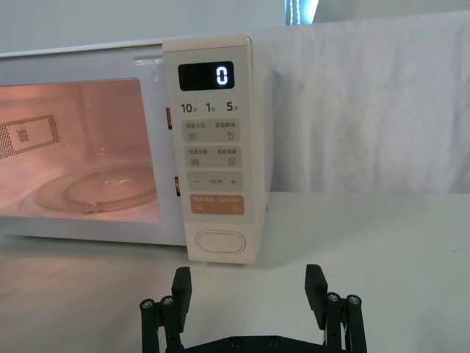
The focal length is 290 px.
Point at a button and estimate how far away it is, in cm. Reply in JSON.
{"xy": [219, 241], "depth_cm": 32.4}
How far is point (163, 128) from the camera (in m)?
0.291
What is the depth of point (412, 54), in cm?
51.2
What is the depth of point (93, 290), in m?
0.320
